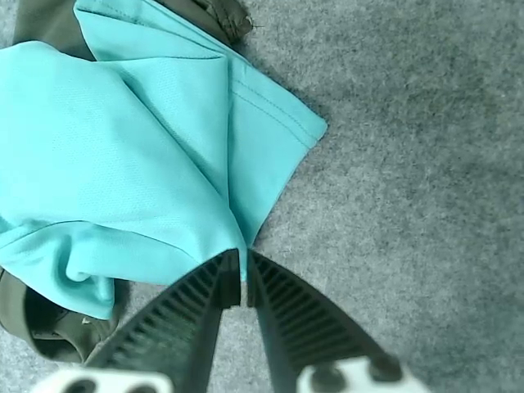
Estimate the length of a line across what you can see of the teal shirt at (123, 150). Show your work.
Physical size ~ 13.7 cm
Endpoints: (34, 289), (201, 31)
Size in the image = sqrt((201 - 34)**2 + (289 - 31)**2) = 307 px
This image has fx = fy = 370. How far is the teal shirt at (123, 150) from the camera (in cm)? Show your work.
Depth = focal length * physical size / size in the image = 370 * 13.7 / 307 = 16.5 cm
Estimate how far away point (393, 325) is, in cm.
20.6
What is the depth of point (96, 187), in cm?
15.8
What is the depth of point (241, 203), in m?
0.195
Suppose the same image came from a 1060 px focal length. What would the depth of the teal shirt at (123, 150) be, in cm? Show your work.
Depth = focal length * physical size / size in the image = 1060 * 13.7 / 307 = 47.3 cm
